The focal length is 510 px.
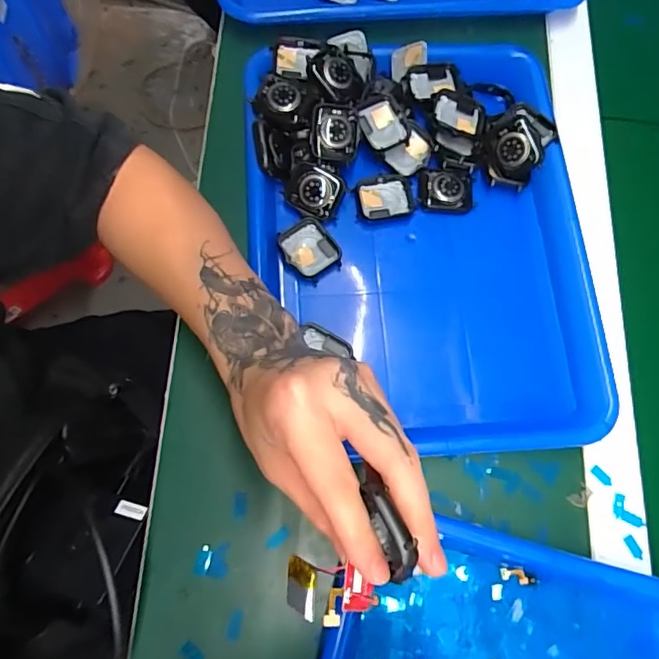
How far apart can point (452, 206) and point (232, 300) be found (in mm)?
205

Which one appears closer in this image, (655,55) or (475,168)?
(475,168)

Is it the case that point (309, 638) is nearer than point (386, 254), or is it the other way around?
point (309, 638)

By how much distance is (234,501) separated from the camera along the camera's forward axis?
348 mm

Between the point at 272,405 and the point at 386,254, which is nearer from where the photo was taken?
the point at 272,405

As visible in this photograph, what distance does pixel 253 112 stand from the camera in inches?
15.22

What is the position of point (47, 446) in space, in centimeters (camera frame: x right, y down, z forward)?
(-22.4, 9.3, 40.3)

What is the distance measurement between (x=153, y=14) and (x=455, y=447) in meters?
1.383

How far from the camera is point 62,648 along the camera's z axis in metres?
0.418

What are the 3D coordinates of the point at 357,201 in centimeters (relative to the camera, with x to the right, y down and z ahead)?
(2.2, -10.1, 40.0)

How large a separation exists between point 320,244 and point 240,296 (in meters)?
0.109

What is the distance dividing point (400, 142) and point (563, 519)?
0.301 m

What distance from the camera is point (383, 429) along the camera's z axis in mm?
212

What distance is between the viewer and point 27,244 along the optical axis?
13.61 inches

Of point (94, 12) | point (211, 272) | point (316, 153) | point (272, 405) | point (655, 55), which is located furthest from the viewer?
point (94, 12)

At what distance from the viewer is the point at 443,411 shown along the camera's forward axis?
0.365 m

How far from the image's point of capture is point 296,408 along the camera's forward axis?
0.211 meters

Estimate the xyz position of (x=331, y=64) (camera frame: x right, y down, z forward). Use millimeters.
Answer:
(1, -206, 395)

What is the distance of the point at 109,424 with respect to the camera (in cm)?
45.6

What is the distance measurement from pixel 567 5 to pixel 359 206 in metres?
0.273

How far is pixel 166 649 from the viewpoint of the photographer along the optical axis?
31.7cm

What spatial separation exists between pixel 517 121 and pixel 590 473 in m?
0.265

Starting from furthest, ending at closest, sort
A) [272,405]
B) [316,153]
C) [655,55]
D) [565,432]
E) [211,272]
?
[655,55], [316,153], [565,432], [211,272], [272,405]
